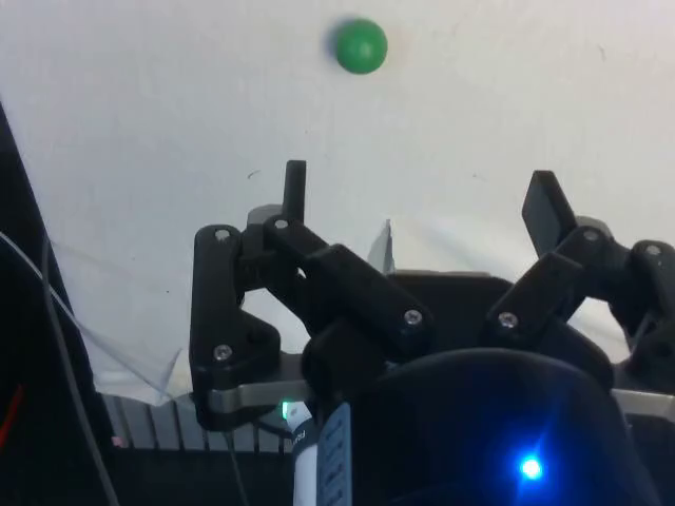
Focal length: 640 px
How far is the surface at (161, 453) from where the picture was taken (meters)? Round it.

About 1.05 meters

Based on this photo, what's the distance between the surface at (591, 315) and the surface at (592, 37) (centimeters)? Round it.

About 36 centimeters

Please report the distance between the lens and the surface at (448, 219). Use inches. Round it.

About 27 inches

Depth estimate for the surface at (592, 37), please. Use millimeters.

About 549 millimeters

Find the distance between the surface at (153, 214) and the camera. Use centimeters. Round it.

About 69 centimeters

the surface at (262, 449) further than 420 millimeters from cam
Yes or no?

Yes

